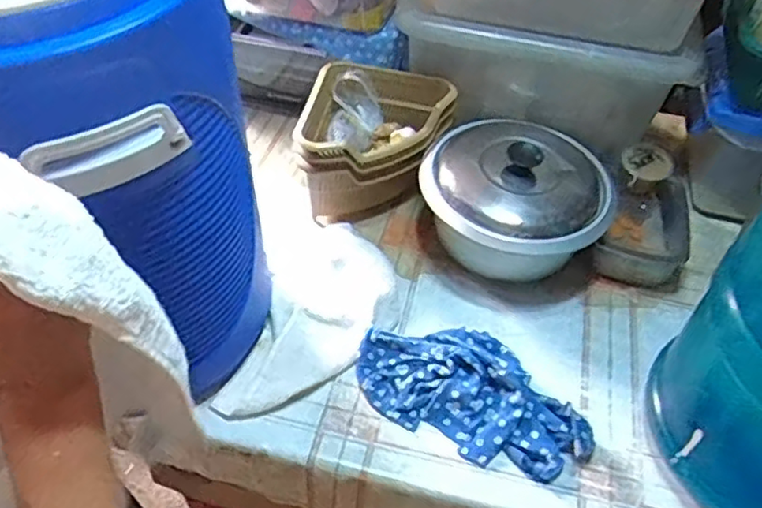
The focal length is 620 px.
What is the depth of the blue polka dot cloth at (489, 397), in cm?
73.7
